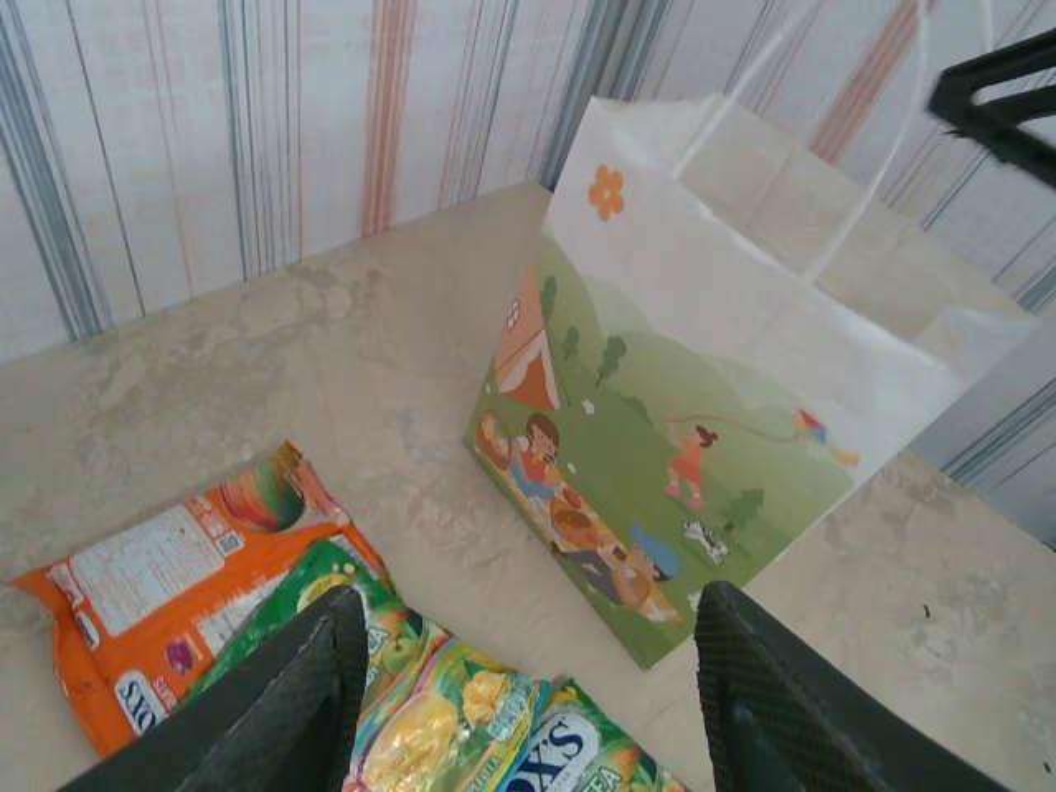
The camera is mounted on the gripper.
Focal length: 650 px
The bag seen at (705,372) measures 20.1 cm across.
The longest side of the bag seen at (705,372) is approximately 28.7 cm.
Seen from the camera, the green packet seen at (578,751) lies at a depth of 33.9 cm.
